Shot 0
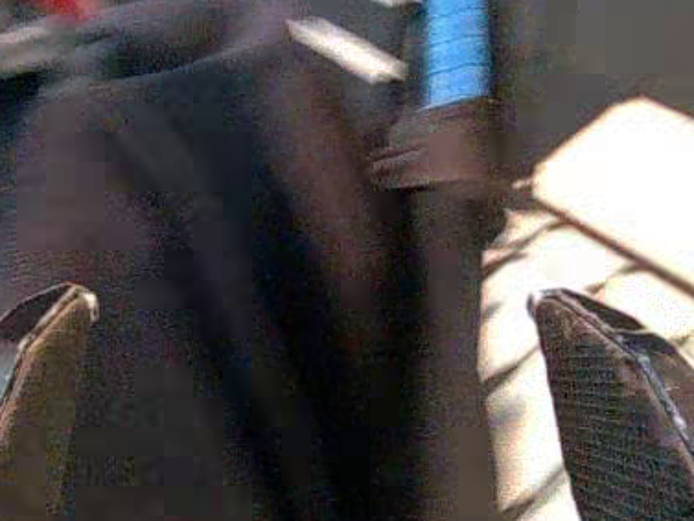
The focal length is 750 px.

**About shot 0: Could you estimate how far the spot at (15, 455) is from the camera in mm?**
75 millimetres.

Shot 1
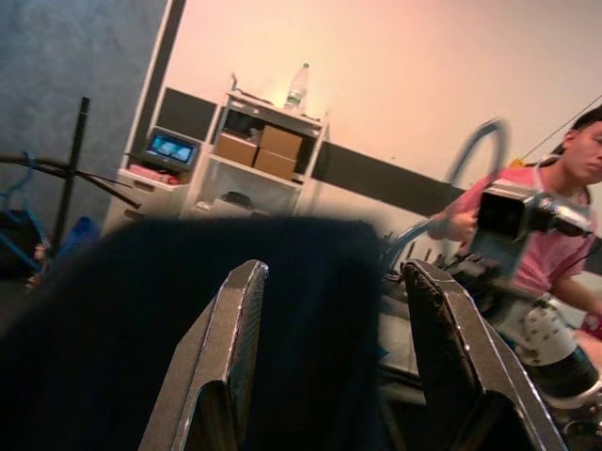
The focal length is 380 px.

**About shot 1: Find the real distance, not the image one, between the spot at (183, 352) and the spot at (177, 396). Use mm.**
10 millimetres.

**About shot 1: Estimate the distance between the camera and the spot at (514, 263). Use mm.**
315 millimetres.

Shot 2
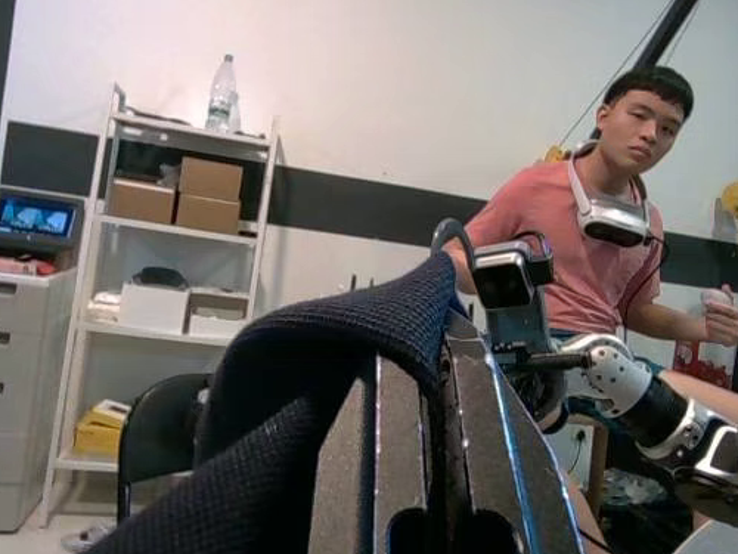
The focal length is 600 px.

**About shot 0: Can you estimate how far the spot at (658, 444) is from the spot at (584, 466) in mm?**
18 millimetres.

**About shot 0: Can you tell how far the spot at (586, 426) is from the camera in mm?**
98 millimetres.

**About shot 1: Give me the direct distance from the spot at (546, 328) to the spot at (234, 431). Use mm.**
350 millimetres.

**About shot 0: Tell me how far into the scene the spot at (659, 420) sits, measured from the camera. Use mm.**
83 millimetres.

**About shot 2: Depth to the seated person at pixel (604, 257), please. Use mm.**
1109 millimetres.

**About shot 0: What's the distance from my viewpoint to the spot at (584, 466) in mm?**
99 millimetres.

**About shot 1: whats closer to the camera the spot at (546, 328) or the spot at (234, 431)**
The spot at (234, 431).

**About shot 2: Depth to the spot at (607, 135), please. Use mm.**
1079 millimetres.

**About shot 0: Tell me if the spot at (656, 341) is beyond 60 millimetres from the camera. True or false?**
True.

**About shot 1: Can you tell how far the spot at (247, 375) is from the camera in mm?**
79 millimetres.

